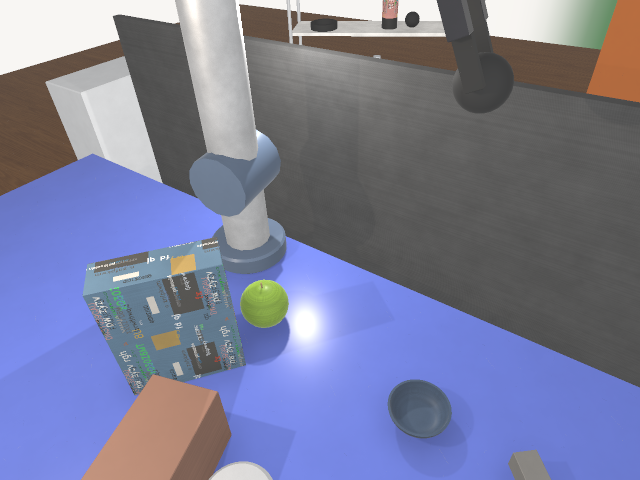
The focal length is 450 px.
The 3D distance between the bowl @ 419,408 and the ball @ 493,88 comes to 407 mm.
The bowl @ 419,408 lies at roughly 600 mm from the camera.
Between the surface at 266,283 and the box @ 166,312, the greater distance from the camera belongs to the surface at 266,283.
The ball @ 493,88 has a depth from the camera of 489 mm.
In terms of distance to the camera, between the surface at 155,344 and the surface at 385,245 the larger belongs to the surface at 385,245.
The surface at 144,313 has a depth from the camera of 552 mm.
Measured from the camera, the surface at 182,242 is 904 mm away.
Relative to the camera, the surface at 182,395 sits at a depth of 520 mm.
